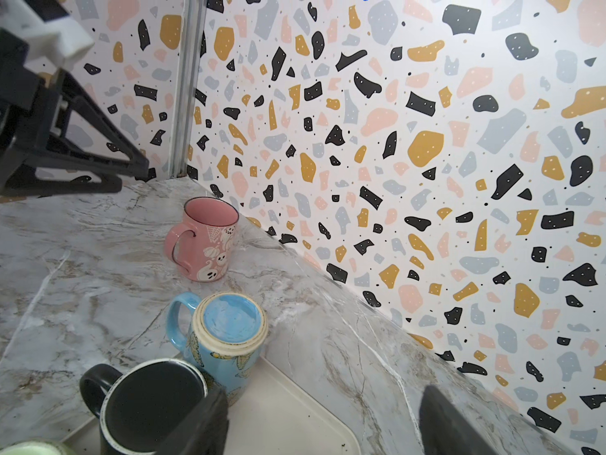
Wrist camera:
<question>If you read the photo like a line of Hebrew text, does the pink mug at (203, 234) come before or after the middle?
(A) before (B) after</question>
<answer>B</answer>
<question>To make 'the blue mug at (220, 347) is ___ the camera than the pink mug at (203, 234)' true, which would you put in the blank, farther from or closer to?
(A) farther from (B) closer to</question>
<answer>B</answer>
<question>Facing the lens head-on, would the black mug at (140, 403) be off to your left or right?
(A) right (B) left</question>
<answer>A</answer>
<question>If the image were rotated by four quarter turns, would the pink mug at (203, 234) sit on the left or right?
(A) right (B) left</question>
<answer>B</answer>
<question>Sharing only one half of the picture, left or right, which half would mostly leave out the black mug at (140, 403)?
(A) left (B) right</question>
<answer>B</answer>
